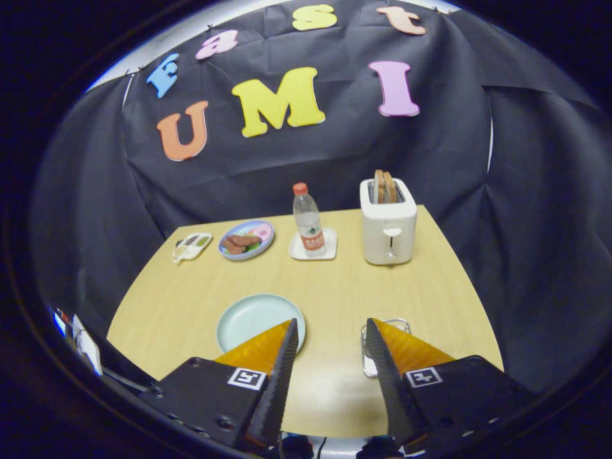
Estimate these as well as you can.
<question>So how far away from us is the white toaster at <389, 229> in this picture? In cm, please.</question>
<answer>40.6 centimeters</answer>
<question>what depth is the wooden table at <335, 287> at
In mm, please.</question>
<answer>465 millimeters</answer>
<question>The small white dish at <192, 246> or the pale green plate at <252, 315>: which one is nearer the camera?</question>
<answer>the pale green plate</answer>
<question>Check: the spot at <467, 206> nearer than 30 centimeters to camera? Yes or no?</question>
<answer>no</answer>
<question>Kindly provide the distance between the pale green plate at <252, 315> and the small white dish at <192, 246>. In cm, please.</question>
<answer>45.4 centimeters</answer>
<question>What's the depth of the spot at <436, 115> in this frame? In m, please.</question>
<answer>0.549 meters</answer>
